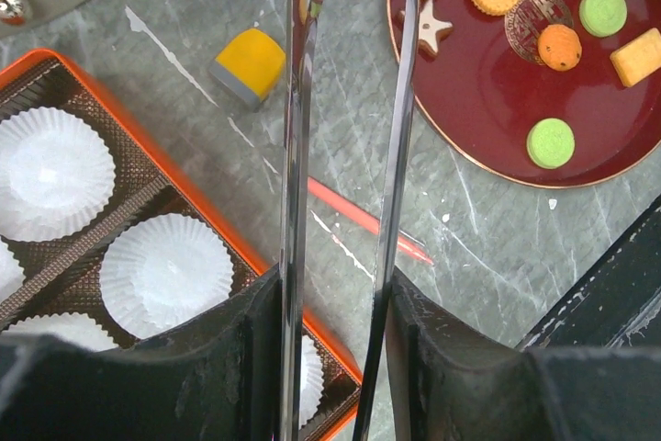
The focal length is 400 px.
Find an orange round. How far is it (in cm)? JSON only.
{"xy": [558, 40], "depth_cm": 35.8}
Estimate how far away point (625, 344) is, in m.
0.377
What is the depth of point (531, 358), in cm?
3.4
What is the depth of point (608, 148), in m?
0.376
